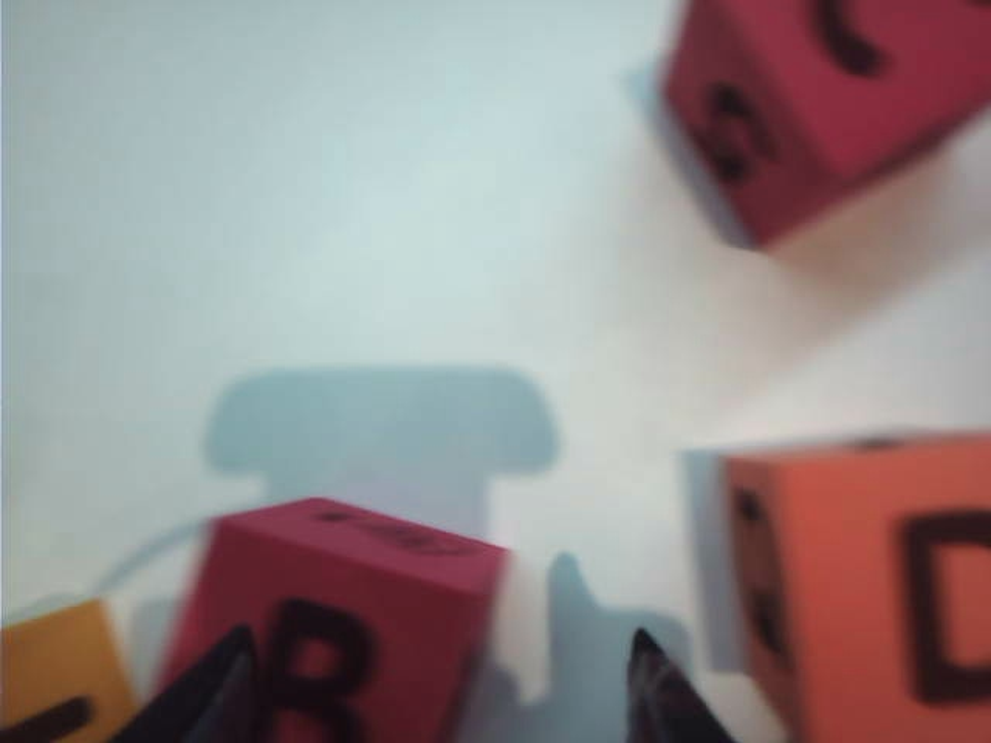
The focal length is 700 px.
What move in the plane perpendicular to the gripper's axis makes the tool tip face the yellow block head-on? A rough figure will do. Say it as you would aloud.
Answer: nine centimetres left; six centimetres down
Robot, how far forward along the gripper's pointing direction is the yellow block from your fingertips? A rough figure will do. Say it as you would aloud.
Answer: four centimetres
